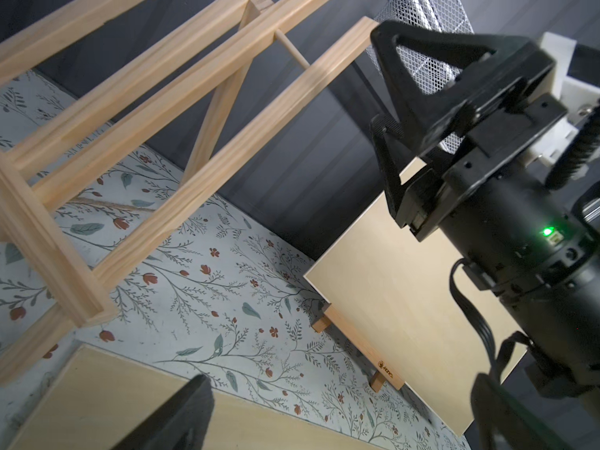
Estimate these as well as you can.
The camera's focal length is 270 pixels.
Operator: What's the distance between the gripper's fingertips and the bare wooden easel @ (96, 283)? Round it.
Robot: 18 centimeters
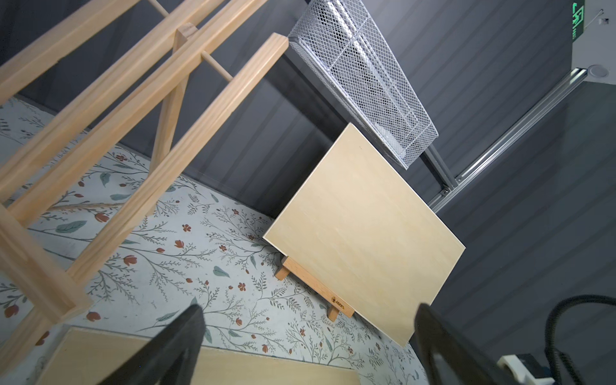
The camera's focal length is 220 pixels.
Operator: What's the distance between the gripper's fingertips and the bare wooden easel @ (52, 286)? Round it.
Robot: 19 centimeters
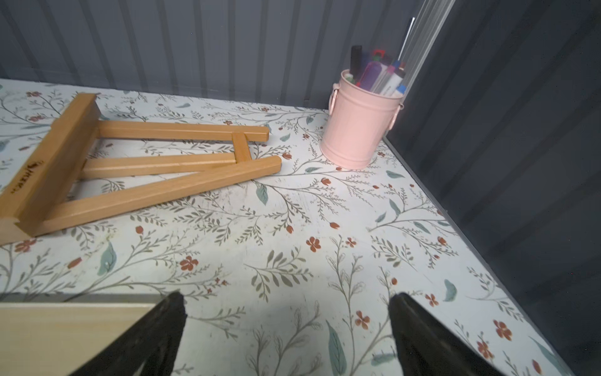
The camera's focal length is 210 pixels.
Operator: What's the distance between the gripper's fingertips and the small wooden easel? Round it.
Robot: 23 centimeters
